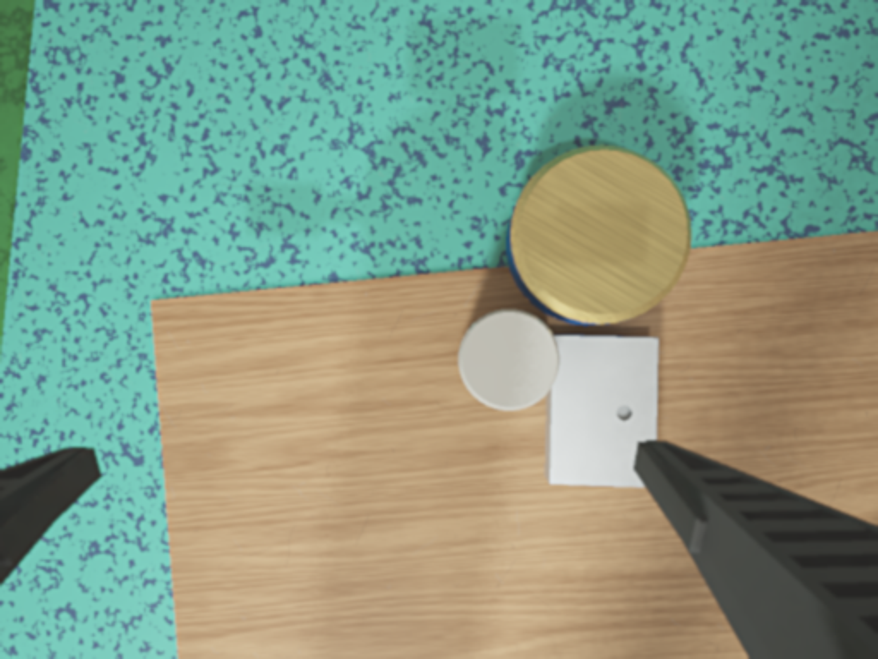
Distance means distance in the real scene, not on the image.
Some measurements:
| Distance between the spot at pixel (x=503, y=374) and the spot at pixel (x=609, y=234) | 8 cm |
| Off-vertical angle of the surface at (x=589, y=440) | 90 deg |
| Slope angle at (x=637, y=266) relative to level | 0 deg |
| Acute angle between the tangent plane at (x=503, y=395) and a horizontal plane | 0 deg |
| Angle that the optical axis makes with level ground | 87 deg |
